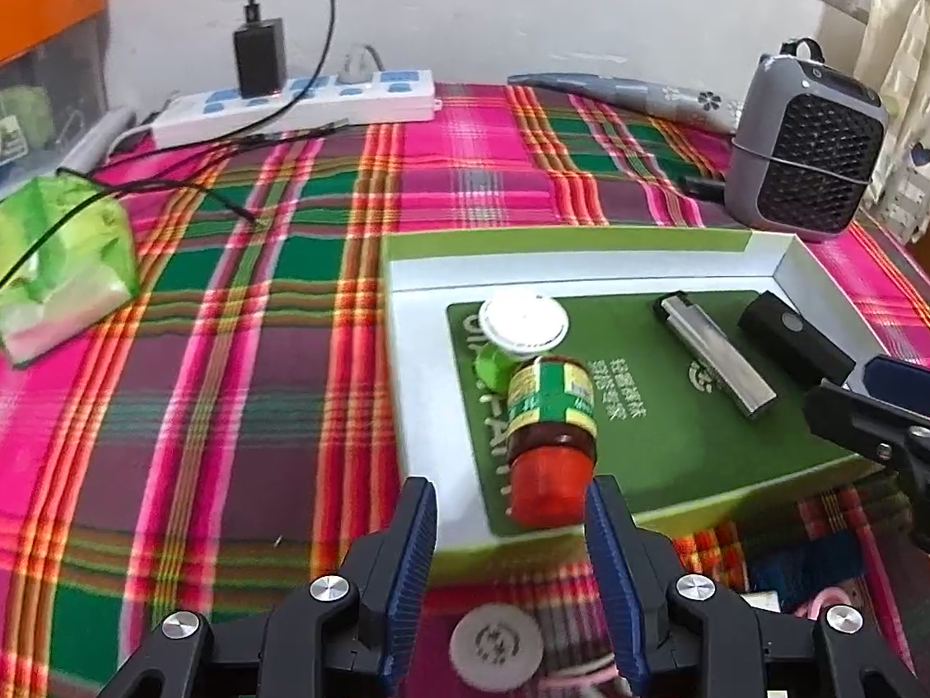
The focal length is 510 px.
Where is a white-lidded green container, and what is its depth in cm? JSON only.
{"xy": [522, 324], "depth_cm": 19.1}
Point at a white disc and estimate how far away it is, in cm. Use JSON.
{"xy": [496, 645], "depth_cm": 12.8}
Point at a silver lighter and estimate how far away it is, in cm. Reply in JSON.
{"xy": [718, 354], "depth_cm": 22.5}
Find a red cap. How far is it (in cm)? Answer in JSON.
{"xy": [552, 487], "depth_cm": 15.2}
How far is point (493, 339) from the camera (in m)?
0.18
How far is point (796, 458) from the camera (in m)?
0.20
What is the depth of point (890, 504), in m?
0.19
